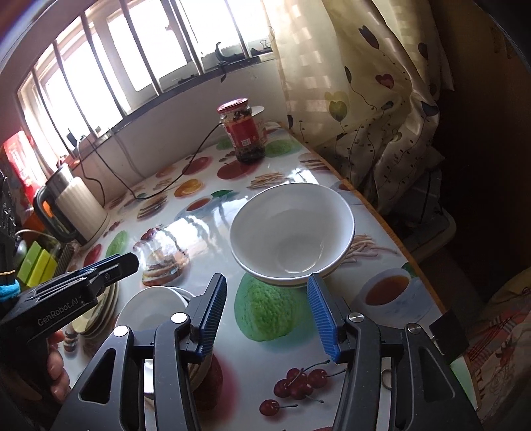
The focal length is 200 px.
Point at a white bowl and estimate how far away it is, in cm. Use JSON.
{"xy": [294, 231], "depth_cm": 21.4}
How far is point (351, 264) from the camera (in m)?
0.21
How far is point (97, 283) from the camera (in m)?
0.10
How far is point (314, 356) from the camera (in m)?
0.15
